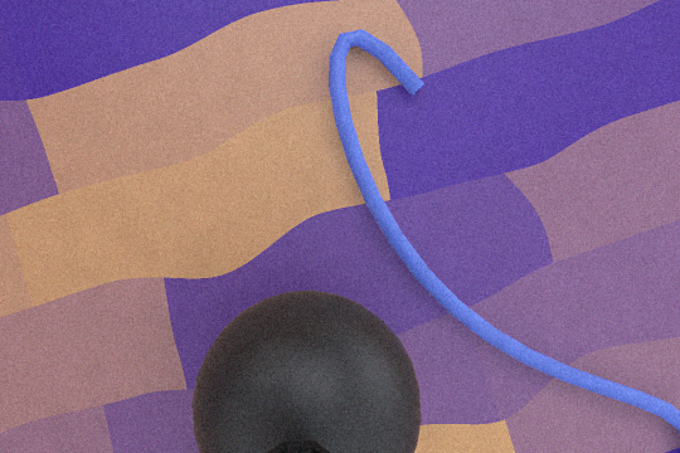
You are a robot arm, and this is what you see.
State the lateral offset of the spot at pixel (146, 371) with respect to the gripper tips.
Options: 2.3 in to the right | 2.3 in to the left
=> 2.3 in to the left
If you want to line up with the spot at pixel (27, 298), is it a left or a right move?
Options: right | left
=> left
The spot at pixel (559, 79) within 4 in of the fingers' ends?
Options: No | Yes
=> No
